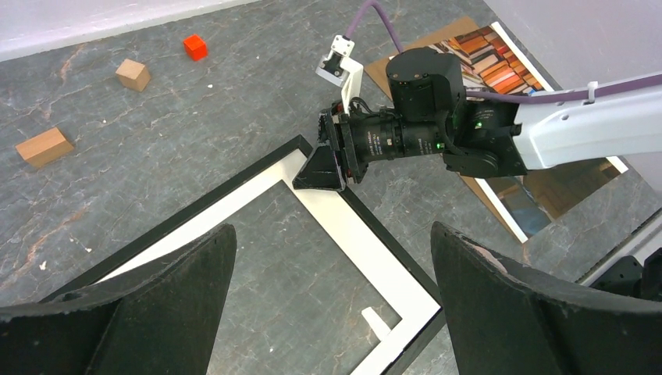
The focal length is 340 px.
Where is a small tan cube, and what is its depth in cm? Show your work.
Position in the image: (132, 72)
Opposite edges: (127, 87), (139, 62)
Size in pixels = √((139 − 127)² + (87 − 62)²) = 28 px
Real size ≈ 4.1 cm
Distance = focal length × real size / size in pixels = 340 × 4.1 / 28 = 49.8 cm
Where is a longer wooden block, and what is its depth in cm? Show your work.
Position in the image: (44, 148)
Opposite edges: (38, 135), (51, 160)
Size in pixels = √((51 − 38)² + (160 − 135)²) = 28 px
Real size ≈ 3.5 cm
Distance = focal length × real size / size in pixels = 340 × 3.5 / 28 = 42.5 cm
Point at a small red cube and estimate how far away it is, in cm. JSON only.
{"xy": [193, 43], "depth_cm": 53.1}
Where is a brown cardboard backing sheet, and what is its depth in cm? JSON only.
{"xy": [463, 26], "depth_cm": 70.5}
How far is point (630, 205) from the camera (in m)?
0.604
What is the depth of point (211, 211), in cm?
45.7
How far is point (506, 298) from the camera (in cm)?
8.3
